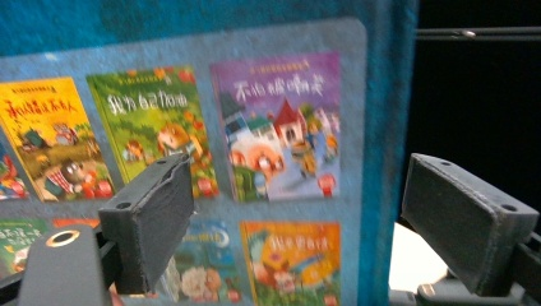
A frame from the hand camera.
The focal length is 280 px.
| distance from camera to the back cover at (274, 128) | 94mm |
| distance camera to the surface at (245, 241) | 114mm |
| farther one between the surface at (346, 228) and the surface at (457, 124) | the surface at (457, 124) |
| viewer distance to the surface at (263, 154) | 98mm |
